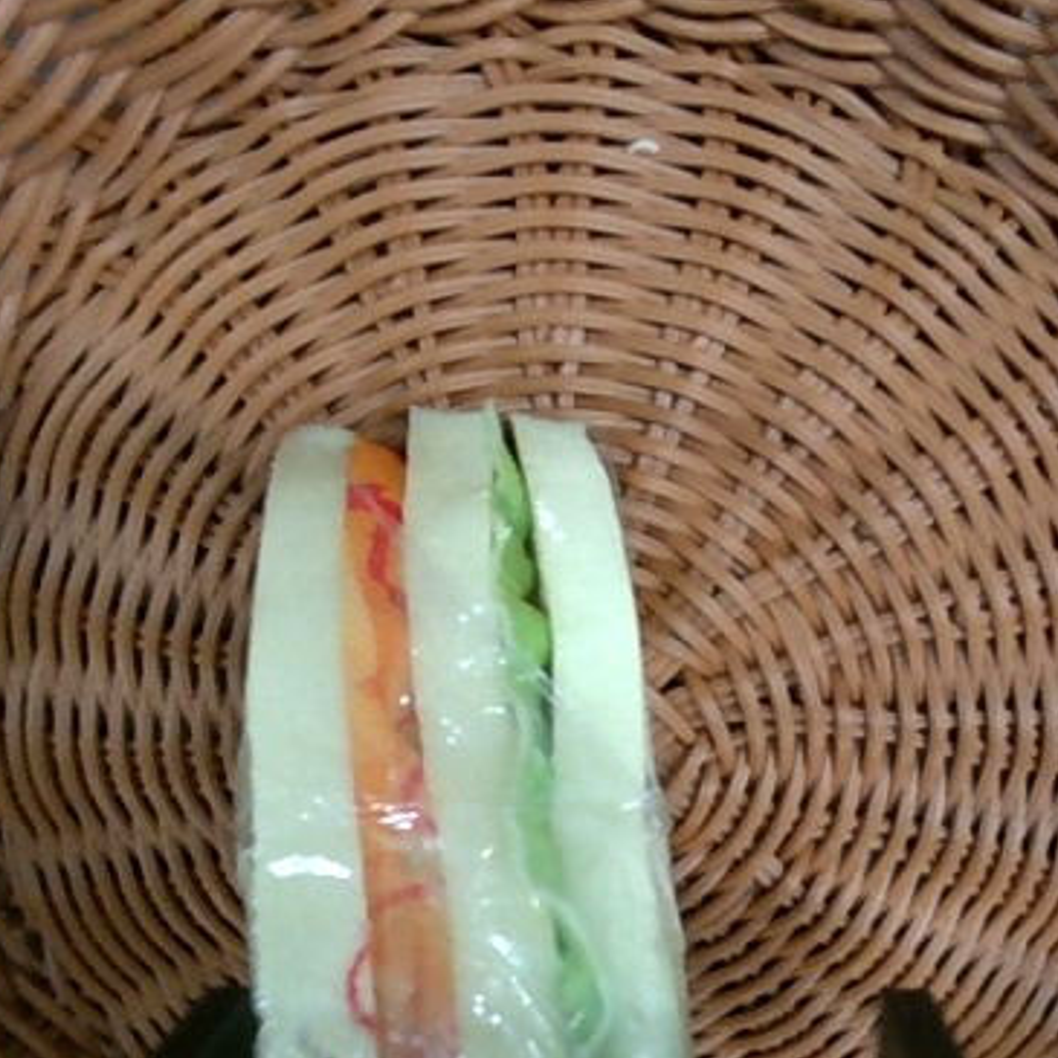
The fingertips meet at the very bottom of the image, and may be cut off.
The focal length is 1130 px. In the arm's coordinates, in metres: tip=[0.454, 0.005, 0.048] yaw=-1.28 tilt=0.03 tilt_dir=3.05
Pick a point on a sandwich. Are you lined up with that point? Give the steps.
Sandwich: at (450, 931)
Where the gripper would land: (579, 1015)
Offset right in the image ~ -0.011 m
Offset up in the image ~ 0.028 m
Image right, in the arm's axes = (cos(yaw), sin(yaw)) = (cos(-1.28), sin(-1.28)) = (0.287, -0.958)
Image up, in the arm's axes = (-sin(yaw), cos(yaw)) = (0.958, 0.287)
Move = offset right * image right + offset up * image up = -0.011 * (0.287, -0.958) + 0.028 * (0.958, 0.287) = (0.024, 0.019) m
Goal = tip + move = (0.454, 0.005) + (0.024, 0.019) = (0.478, 0.024) m
Length of the move = sqrt(0.024**2 + 0.019**2) = 0.031 m
Lined up (within 0.02 m)? 0.031 >= 0.02, so no
